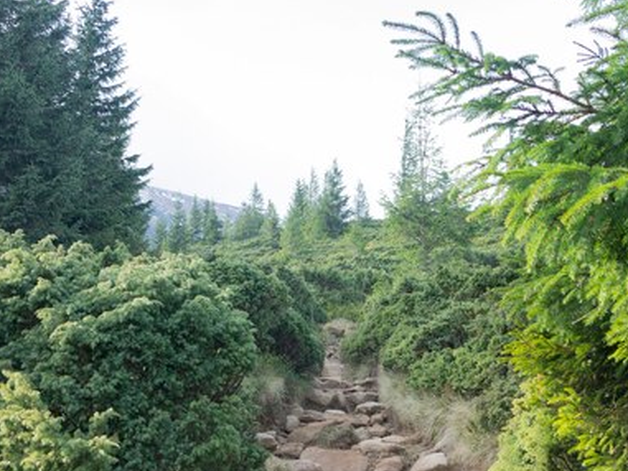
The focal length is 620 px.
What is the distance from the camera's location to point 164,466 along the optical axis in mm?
4266

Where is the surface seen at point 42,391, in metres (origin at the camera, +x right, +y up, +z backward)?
(-1.95, -1.12, -4.40)

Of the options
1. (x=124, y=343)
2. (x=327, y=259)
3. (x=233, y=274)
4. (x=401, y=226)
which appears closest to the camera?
(x=124, y=343)

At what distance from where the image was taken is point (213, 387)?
491 cm

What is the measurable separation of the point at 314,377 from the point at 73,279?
7.17 m

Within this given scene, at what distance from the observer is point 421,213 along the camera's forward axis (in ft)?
62.3

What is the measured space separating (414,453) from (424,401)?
90cm

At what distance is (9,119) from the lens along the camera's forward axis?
13.4 meters

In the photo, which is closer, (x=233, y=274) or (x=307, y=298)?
(x=233, y=274)

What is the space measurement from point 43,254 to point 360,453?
494 cm

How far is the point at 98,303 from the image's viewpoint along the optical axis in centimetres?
492

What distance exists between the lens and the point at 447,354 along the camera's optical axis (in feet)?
29.6

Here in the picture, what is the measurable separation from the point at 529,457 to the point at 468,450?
9.77 feet

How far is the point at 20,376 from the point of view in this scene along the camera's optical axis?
3952mm

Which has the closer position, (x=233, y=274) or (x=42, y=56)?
(x=233, y=274)

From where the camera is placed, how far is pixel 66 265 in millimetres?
5676

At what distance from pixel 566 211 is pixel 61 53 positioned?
61.7 feet

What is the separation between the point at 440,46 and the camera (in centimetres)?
305

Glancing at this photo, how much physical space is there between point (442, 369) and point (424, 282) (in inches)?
175

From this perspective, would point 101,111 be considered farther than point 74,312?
Yes

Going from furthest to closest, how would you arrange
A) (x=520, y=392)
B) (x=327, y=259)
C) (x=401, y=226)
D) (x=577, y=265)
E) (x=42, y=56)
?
1. (x=327, y=259)
2. (x=401, y=226)
3. (x=42, y=56)
4. (x=520, y=392)
5. (x=577, y=265)

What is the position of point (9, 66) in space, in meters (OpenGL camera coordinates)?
(-6.86, 3.78, -14.21)

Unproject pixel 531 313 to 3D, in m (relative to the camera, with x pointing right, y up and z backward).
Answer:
(1.23, -0.44, -3.48)
